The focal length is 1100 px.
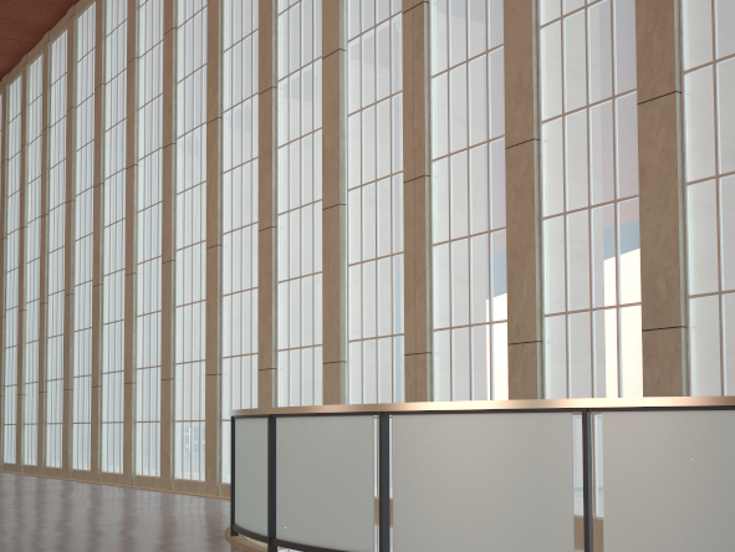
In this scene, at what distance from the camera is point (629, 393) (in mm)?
16776

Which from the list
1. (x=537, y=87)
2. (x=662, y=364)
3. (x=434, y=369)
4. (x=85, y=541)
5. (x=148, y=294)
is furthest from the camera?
(x=148, y=294)

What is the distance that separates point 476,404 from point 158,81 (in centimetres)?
2695

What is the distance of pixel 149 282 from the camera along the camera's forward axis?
34.9 m

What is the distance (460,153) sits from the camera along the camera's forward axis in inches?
831

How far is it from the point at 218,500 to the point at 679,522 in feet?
49.8

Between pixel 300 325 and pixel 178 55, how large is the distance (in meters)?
11.6

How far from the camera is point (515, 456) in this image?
10.1 m

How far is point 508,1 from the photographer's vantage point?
19.9 meters

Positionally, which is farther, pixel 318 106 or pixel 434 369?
pixel 318 106

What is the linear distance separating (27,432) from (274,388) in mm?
22416

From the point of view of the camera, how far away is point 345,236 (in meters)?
24.7

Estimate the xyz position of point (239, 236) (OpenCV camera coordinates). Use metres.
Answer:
(-3.35, -1.01, 29.45)

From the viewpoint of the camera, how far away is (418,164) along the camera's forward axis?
72.4 ft

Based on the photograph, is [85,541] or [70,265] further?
[70,265]

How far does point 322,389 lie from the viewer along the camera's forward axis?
81.4 feet

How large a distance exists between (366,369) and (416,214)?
3.70m

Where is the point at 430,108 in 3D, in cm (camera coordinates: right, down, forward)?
(127, -330, 2203)

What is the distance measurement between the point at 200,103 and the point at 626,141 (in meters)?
17.5

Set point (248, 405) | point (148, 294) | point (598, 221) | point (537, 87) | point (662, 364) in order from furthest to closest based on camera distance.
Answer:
point (148, 294)
point (248, 405)
point (537, 87)
point (598, 221)
point (662, 364)

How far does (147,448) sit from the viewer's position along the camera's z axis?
113 feet

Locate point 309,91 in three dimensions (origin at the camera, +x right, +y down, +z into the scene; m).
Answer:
(-1.36, -4.34, 26.58)

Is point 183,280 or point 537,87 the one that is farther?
point 183,280
